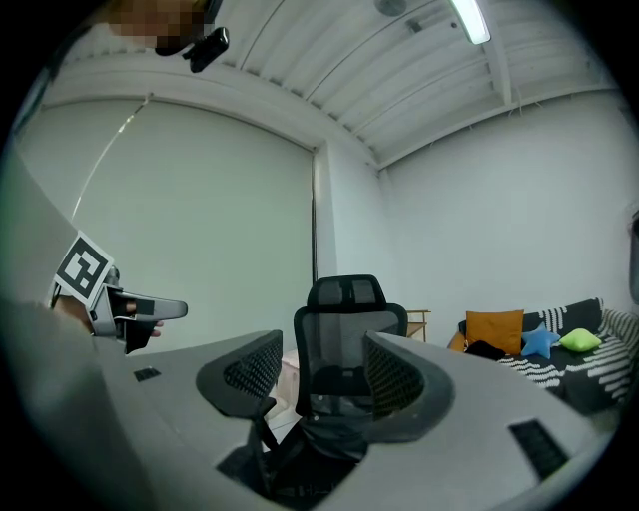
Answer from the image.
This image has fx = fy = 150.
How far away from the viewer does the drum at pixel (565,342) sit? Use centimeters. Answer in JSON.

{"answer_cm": null}

Please report the distance between the lens and the chair at pixel (345,335). Use centimeters. Answer in JSON.

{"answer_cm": 68}

